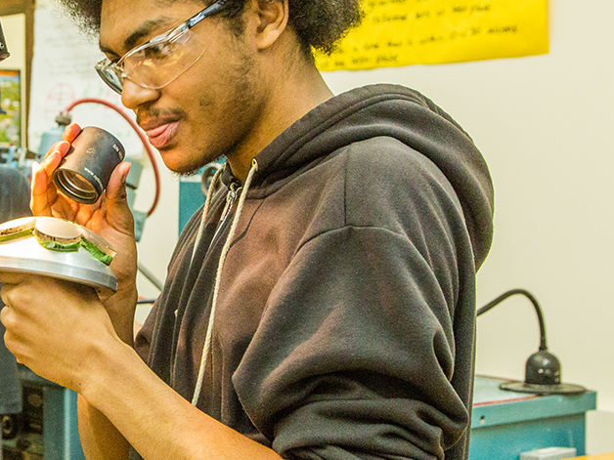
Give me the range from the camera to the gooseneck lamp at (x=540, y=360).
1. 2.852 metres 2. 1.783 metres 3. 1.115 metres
1
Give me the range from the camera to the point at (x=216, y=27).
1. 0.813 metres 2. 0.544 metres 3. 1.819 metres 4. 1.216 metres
3
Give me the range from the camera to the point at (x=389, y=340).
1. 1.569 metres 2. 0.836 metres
1
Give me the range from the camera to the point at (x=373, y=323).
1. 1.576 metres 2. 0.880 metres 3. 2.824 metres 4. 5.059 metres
1
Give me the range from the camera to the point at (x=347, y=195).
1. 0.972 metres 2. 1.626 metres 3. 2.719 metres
2
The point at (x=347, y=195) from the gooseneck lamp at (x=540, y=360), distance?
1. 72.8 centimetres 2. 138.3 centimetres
2
